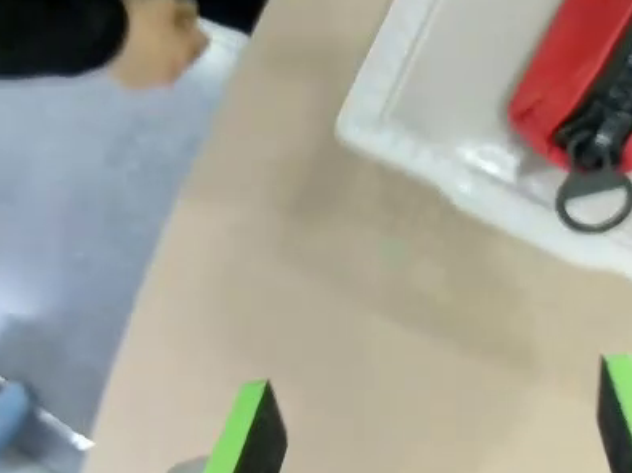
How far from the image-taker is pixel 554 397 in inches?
14.11

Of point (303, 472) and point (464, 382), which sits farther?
point (303, 472)

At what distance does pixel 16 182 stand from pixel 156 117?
1.512 feet

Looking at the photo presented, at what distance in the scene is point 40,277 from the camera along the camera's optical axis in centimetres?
145.3

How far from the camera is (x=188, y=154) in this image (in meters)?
1.325

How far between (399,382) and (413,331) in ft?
0.123

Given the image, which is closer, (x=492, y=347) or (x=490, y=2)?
(x=490, y=2)

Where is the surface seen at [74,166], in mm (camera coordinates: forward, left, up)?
(1384, 617, 171)

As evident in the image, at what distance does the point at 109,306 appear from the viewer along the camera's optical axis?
56.04 inches

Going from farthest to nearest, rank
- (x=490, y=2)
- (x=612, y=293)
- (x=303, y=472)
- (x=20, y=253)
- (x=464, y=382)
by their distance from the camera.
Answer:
1. (x=20, y=253)
2. (x=303, y=472)
3. (x=464, y=382)
4. (x=612, y=293)
5. (x=490, y=2)

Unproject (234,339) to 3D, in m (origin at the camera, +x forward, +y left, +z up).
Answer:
(0.387, 0.056, -0.070)

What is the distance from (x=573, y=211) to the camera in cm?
32.6

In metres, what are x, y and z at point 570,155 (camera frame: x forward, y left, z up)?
(0.251, -0.118, 0.038)

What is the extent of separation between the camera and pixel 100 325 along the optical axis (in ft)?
4.718

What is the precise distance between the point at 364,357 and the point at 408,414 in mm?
52

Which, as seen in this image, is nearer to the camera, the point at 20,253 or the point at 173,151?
the point at 173,151

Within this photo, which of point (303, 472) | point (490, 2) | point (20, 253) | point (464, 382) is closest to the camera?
point (490, 2)

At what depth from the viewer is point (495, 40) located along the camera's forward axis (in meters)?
0.320

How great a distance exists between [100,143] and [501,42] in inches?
48.48

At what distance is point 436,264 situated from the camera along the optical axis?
35.6cm

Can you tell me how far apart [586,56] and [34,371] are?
164.8 centimetres

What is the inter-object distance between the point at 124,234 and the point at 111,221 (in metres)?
0.047

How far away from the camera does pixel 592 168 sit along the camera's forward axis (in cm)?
25.1
